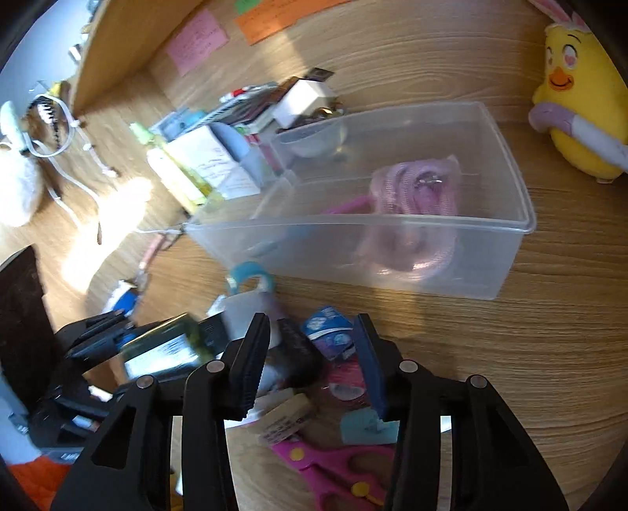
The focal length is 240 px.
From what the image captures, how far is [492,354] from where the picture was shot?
0.346 feet

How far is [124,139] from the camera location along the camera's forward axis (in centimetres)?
33.3

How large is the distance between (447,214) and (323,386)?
0.468 ft

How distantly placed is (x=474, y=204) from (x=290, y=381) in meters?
0.202

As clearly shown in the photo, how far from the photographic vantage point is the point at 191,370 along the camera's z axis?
109 millimetres

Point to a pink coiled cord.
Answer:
(416, 196)

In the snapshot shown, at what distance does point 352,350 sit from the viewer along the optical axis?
0.443 feet

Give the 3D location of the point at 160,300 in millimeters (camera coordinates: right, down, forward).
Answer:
(-219, 58, 307)

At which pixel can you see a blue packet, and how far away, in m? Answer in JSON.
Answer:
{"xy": [329, 330], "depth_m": 0.151}

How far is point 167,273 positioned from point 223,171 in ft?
0.607

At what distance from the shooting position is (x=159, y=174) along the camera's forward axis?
38.2cm

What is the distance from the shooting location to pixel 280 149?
0.295 metres

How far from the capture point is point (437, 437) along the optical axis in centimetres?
4.4

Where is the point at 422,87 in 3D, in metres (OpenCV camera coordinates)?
(0.157, -0.240, 0.243)

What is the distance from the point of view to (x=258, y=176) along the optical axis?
27.6cm

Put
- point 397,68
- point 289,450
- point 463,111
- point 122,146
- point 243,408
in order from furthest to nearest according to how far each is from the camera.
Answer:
1. point 122,146
2. point 397,68
3. point 463,111
4. point 289,450
5. point 243,408

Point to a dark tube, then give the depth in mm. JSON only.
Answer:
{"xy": [298, 346], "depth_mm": 145}

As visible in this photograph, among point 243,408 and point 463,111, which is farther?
point 463,111

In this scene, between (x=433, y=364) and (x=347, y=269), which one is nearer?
(x=433, y=364)

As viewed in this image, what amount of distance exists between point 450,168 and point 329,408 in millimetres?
207

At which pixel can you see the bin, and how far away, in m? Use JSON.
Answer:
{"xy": [510, 188], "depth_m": 0.094}
